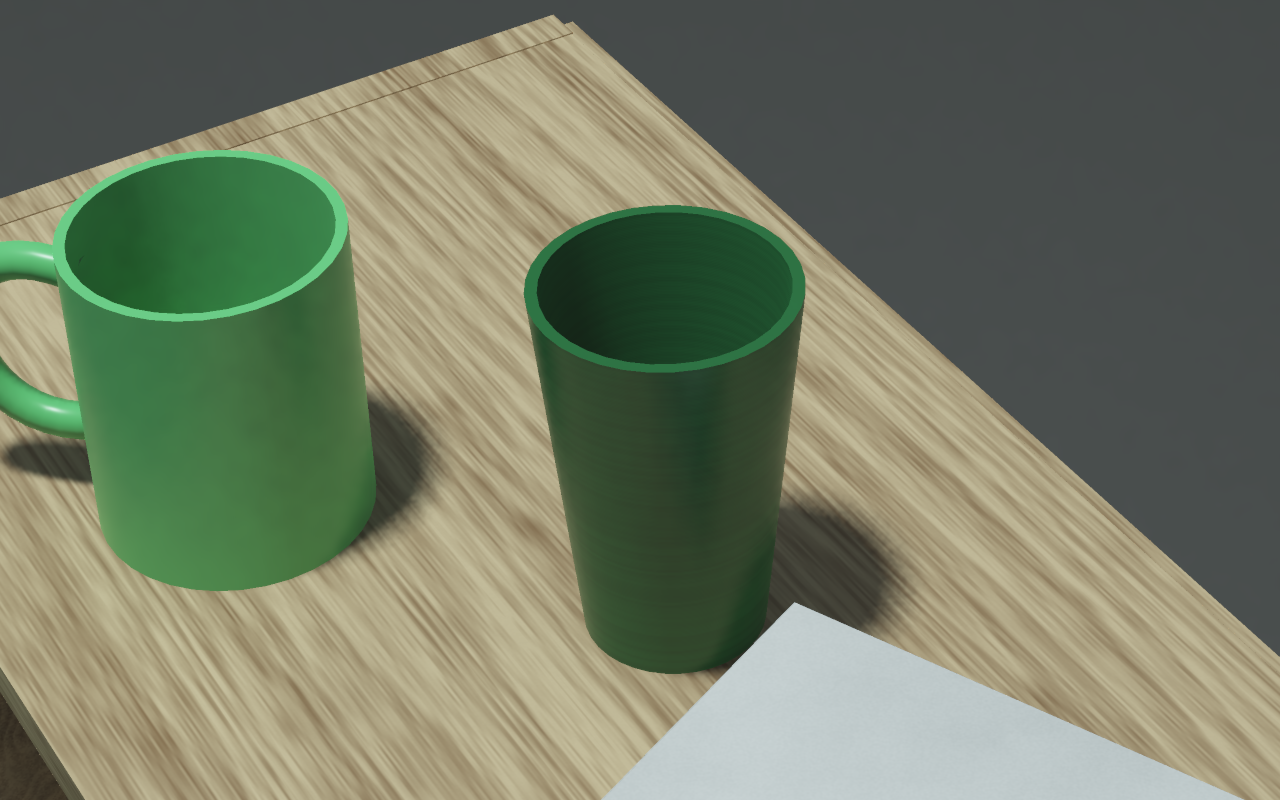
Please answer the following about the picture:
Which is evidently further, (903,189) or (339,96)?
(903,189)

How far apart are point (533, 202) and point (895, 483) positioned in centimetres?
16.4

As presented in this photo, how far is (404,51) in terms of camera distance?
343.8 centimetres

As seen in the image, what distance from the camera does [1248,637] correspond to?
79.3cm

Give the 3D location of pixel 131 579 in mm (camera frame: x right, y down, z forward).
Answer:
(-129, 46, 823)

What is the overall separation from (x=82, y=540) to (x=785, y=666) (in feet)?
0.722

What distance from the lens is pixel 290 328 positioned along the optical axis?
30.62 inches

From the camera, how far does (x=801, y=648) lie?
2.326 feet

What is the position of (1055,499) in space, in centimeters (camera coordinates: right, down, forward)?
(10.7, 2.6, 83.6)

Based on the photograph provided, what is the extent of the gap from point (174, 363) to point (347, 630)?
0.083m

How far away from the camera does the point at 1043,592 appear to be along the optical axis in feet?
2.652

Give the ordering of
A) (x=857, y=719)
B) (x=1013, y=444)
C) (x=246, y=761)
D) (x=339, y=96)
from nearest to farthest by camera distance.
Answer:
1. (x=857, y=719)
2. (x=246, y=761)
3. (x=1013, y=444)
4. (x=339, y=96)

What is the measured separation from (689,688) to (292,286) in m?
0.136

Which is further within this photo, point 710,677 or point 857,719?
point 710,677

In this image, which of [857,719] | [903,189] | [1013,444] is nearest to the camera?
[857,719]

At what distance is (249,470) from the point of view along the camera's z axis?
796mm

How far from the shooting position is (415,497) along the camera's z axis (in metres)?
0.845

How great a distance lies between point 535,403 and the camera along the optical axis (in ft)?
2.869

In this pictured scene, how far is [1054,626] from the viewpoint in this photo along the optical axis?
31.44 inches

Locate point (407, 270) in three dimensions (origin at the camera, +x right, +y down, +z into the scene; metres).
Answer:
(-0.066, -0.037, 0.924)

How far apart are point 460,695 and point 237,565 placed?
0.232 ft

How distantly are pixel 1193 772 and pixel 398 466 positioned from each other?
0.228 m

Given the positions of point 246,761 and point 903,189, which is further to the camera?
point 903,189
